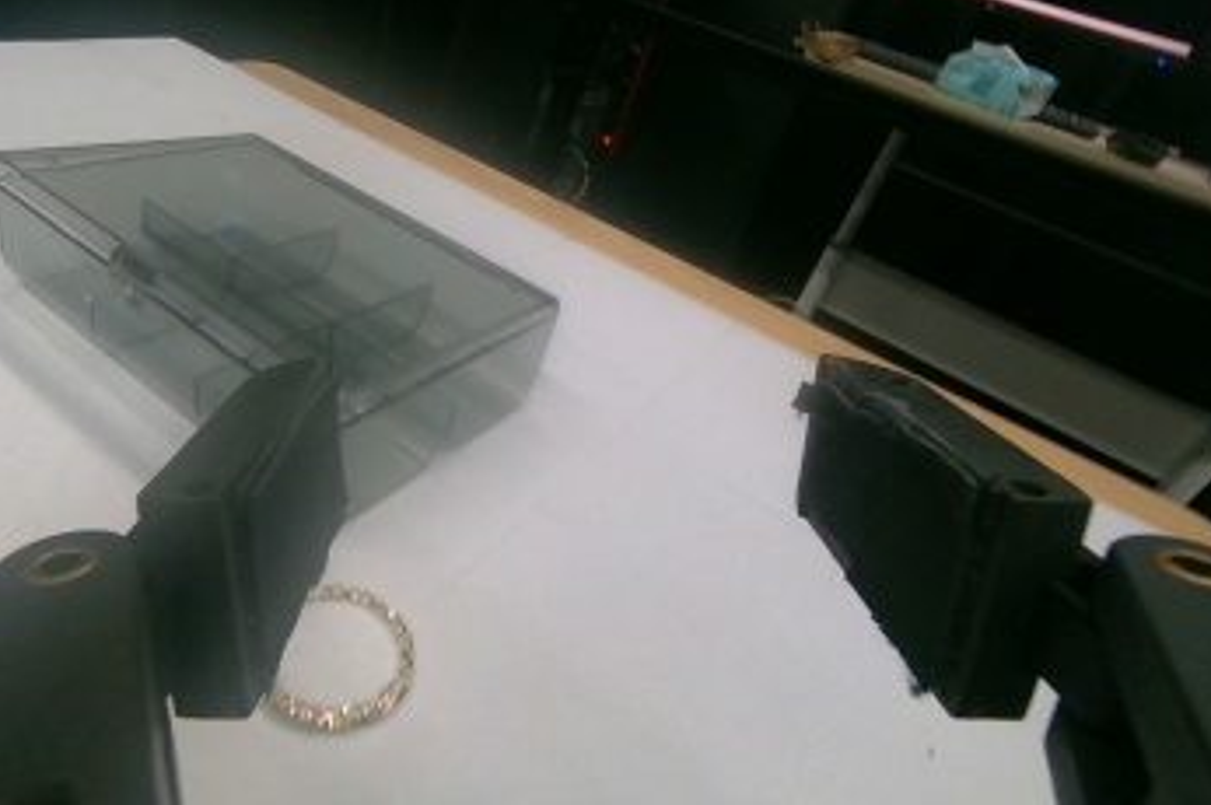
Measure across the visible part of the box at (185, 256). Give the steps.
Actual size ≈ 20.9 cm
Edges: (1, 154), (488, 425)
Size in pixels = √((488 − 1)² + (425 − 154)²) = 557 px
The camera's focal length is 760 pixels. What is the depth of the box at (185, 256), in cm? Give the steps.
Distance = focal length × actual size ÷ size in pixels = 760 × 20.9 ÷ 557 = 28.5 cm
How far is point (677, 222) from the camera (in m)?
1.874
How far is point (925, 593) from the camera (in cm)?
7.4
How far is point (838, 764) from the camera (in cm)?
21.6
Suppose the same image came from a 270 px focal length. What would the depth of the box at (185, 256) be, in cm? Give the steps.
Distance = focal length × actual size ÷ size in pixels = 270 × 20.9 ÷ 557 = 10.1 cm
